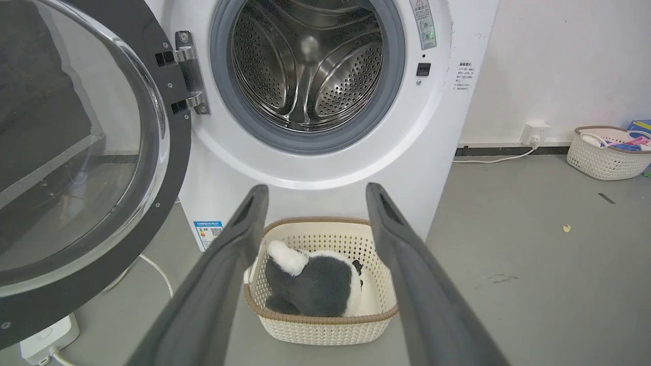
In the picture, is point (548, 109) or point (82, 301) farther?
point (548, 109)

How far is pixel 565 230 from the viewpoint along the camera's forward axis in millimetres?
753

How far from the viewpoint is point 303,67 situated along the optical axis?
775 millimetres

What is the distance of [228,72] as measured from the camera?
17.17 inches

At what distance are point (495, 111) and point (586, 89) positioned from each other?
40.0 cm

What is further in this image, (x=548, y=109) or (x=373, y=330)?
(x=548, y=109)

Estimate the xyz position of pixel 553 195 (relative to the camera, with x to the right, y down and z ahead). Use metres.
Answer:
(0.859, 0.072, 0.894)

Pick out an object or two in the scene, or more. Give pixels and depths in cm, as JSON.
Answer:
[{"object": "door", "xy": [77, 153], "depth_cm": 31.3}]

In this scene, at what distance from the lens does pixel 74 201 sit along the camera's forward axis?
12.42 inches

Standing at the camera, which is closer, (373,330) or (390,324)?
(373,330)

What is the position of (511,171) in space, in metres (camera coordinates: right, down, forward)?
(0.800, -0.024, 1.034)

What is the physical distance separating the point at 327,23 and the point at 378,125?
0.410 m

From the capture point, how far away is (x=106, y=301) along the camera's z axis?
1.897 feet

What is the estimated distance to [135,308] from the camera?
56.3 cm

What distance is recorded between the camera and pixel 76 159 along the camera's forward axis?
1.027ft

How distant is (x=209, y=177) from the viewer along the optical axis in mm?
530

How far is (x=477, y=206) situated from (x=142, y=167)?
37.38 inches

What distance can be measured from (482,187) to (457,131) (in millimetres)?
591
